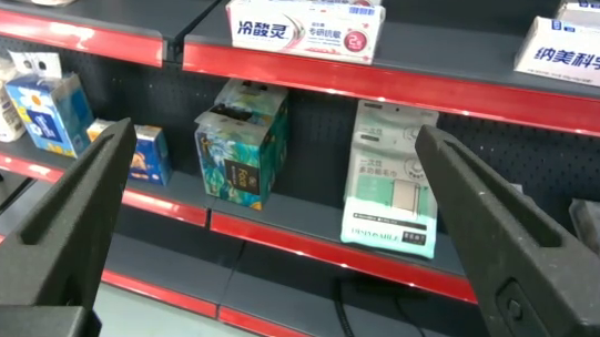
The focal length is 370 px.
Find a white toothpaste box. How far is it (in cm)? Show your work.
Position in the image: (312, 29)
Edge pixels: (229, 23), (379, 36)
Span in the image = √((379 - 229)² + (36 - 23)²) = 151 px
True span ≈ 19.0 cm
Distance = focal length · true span / span in the image = 370 · 19.0 / 151 = 46.6 cm
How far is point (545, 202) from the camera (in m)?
0.790
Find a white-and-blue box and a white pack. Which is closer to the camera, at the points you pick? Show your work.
White-and-blue box: at (50, 103), depth ≈ 79.3 cm
White pack: at (563, 51), depth ≈ 40.9 cm
Compare the depths: 40.9 < 79.3
Closer: white pack
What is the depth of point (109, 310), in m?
1.057
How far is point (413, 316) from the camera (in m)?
0.953
